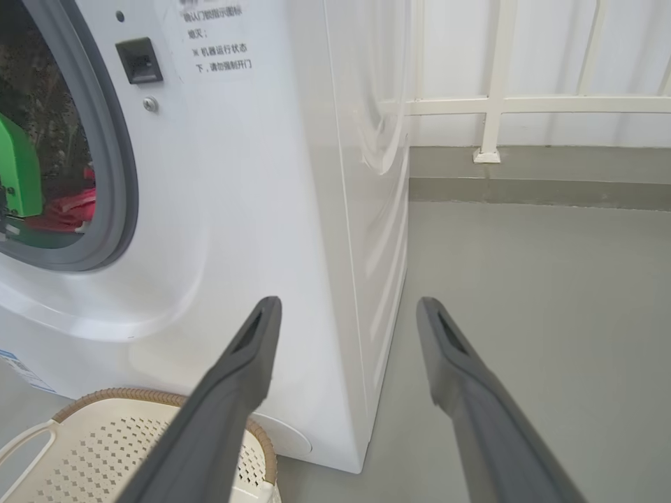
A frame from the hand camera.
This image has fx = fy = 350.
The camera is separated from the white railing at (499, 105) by 86 cm.
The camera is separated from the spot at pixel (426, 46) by 86 cm.
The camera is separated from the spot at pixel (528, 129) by 98 cm.
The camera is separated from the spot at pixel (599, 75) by 82 cm.
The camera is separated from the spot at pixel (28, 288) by 37 cm.
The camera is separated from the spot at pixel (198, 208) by 23 cm.
